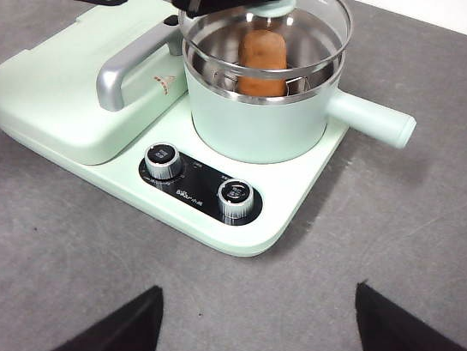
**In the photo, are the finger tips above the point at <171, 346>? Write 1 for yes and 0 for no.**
1

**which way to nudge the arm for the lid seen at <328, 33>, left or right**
right

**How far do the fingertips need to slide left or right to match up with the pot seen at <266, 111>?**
0.6 centimeters right

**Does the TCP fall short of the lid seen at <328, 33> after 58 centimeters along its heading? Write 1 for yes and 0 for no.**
0

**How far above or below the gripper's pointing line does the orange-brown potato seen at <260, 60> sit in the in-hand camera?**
6.7 centimeters up

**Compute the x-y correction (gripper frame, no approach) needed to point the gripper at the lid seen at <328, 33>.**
7.0 centimeters right / 9.1 centimeters up

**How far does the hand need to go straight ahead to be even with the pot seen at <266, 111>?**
24.5 centimeters

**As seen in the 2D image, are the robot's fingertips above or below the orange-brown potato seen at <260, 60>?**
below

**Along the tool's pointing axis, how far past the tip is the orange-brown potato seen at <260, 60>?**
28.6 centimeters

